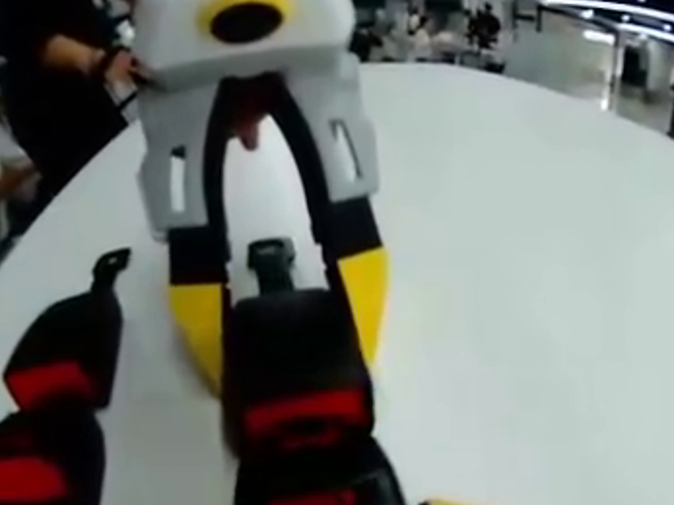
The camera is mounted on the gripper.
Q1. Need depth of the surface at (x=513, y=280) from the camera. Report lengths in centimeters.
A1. I'd say 22.6 cm.

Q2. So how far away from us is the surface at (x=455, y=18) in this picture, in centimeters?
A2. Looks like 479.8 cm.

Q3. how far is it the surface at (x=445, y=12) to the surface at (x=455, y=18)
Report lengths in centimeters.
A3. Approximately 15.2 cm.

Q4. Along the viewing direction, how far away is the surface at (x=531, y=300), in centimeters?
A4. 21.0 cm from the camera.

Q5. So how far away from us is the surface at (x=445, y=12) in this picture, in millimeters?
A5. I'd estimate 4808 mm.

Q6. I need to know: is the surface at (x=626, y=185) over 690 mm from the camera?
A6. No

